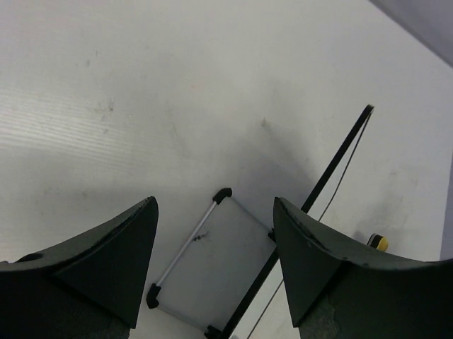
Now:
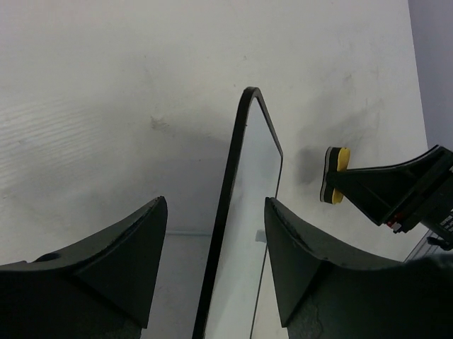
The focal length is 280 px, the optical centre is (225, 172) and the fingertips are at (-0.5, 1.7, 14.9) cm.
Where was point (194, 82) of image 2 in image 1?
[297, 112]
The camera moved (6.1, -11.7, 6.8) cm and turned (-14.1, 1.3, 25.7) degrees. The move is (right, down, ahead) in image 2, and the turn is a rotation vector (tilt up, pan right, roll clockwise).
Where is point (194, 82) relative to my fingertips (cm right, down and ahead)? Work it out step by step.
Match in image 1: (297, 112)
Lens distortion: small
With the camera's turn undone = (297, 112) rotated by (14.1, -1.3, -25.7) degrees = (245, 9)
Disparity in y = 9 − 82 = -73 px
Pixels from centre = 9 − 172 = -163 px
Depth = (focal length × move down − pixels from centre × move ahead) / disparity = (280 × (-11.7) − (-163) × 6.8) / (-73) = (-3276 − (-1108.4)) / (-73) = -2167.6 / (-73) = 29.7 cm
Right of the camera ≈ -3.3 cm
Down from the camera ≈ -9.7 cm
From the fingertips = (right, down, depth) − fingertips = (-3.3, -9.7, 29.7) − (-0.5, 1.7, 14.9) = (-2.8, -11.4, 14.8) cm
Between the fingers? no
